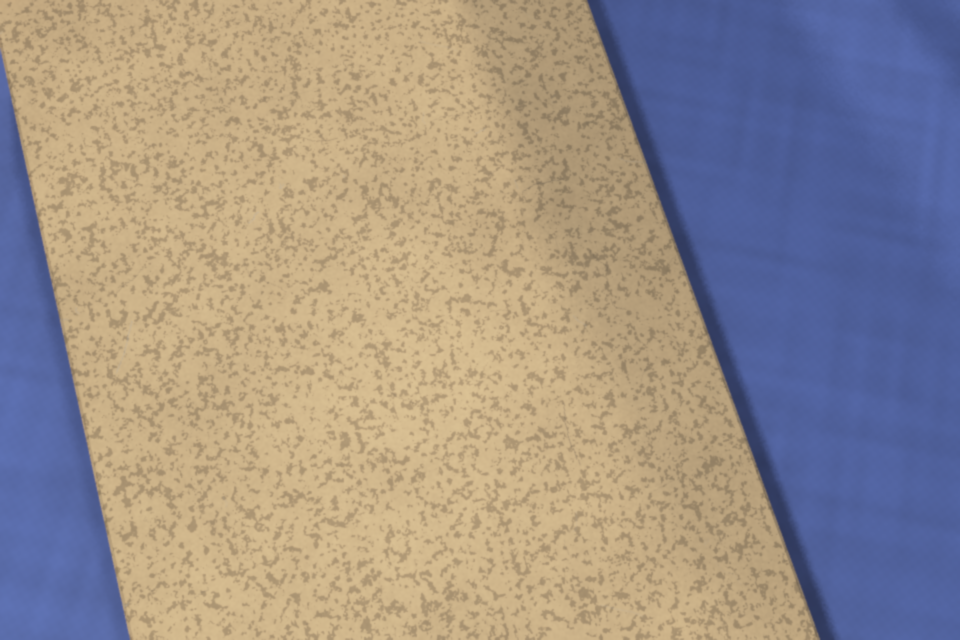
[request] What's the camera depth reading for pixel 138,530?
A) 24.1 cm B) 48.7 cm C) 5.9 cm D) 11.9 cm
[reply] A)
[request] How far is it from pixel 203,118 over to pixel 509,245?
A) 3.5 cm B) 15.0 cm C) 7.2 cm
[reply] C)
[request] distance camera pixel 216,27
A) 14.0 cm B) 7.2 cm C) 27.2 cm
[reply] C)
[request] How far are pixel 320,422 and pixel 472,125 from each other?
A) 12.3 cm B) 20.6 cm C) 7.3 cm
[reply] C)
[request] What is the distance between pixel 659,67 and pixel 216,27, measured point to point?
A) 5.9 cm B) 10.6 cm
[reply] B)
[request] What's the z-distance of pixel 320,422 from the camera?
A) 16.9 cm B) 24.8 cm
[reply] B)
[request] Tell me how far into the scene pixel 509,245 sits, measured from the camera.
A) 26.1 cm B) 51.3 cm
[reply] A)
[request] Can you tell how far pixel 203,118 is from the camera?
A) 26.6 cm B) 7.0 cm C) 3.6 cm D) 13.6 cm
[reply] A)
